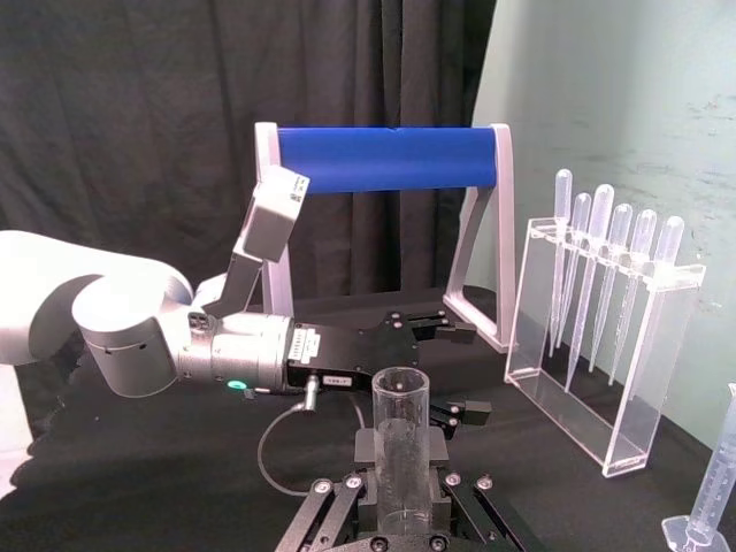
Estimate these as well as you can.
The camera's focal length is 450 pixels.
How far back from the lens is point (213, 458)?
15.9 inches

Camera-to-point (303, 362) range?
12.9 inches

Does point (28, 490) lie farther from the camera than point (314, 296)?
No

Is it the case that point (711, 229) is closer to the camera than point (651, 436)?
No

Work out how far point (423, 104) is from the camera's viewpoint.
31.5 inches

